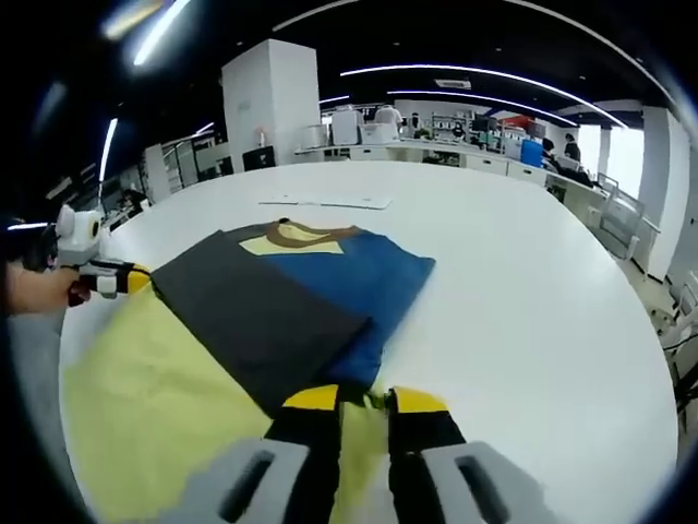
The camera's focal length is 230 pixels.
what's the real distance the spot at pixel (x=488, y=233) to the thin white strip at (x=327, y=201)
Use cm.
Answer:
about 29.1 cm
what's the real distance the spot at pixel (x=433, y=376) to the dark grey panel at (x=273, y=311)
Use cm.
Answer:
about 12.7 cm
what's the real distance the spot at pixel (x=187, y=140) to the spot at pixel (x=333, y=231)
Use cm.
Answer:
about 675.8 cm
